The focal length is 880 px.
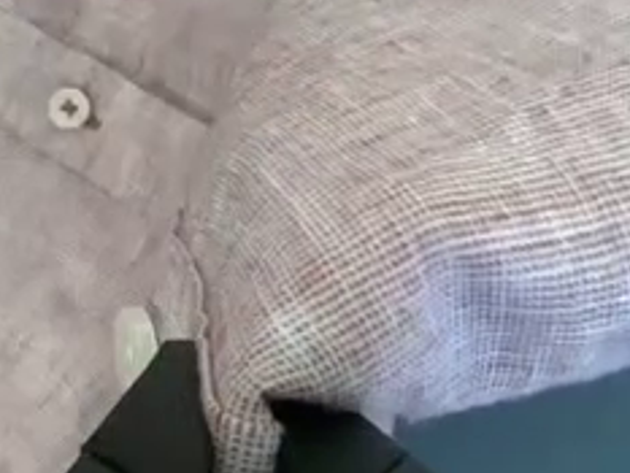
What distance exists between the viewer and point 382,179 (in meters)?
0.10

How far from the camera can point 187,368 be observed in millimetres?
93

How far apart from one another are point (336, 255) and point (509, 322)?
0.071 feet

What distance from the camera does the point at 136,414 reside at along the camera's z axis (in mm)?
80

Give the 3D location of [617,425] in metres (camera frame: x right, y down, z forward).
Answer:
(0.087, 0.056, 0.283)

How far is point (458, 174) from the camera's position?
0.10 meters

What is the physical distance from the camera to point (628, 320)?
106 millimetres

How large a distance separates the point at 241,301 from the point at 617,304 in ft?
0.14

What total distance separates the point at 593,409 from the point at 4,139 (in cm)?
19.9

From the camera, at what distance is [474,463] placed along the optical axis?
0.28 m

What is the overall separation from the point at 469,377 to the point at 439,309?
11mm

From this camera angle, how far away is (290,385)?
0.09 m

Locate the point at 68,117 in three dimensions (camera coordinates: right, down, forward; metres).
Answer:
(-0.077, -0.038, 0.268)

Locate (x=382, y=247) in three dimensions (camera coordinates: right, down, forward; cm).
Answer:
(0.6, 0.1, 9.3)

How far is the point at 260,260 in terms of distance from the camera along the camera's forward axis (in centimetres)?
9.4

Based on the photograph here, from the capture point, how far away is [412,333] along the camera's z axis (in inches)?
3.69
